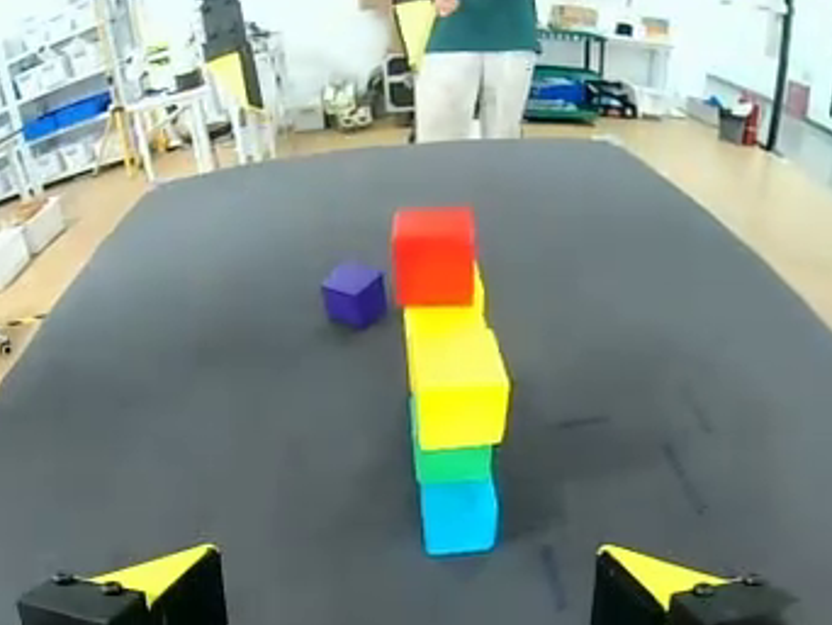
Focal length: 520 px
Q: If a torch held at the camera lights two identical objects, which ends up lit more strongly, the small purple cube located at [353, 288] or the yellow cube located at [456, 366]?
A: the yellow cube
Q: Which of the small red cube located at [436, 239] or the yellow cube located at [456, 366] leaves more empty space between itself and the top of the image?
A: the yellow cube
